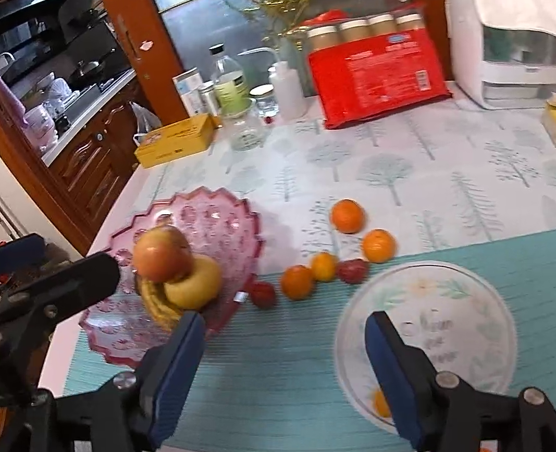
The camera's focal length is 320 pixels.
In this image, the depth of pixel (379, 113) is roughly 0.581 m.
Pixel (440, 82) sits 0.556 m from the camera.
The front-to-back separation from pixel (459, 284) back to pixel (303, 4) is 0.280 m.
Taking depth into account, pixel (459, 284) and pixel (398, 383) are 0.302 m apart.
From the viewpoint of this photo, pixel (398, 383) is 0.077 m away.
